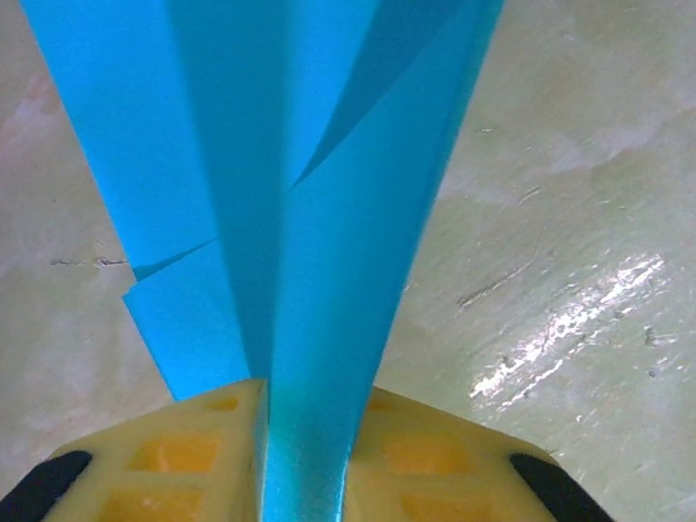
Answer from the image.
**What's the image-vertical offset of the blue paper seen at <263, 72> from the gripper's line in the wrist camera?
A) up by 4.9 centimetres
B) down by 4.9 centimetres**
A

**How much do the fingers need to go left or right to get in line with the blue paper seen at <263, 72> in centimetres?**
Left by 0.7 centimetres

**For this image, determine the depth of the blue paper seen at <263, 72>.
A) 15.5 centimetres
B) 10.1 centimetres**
B

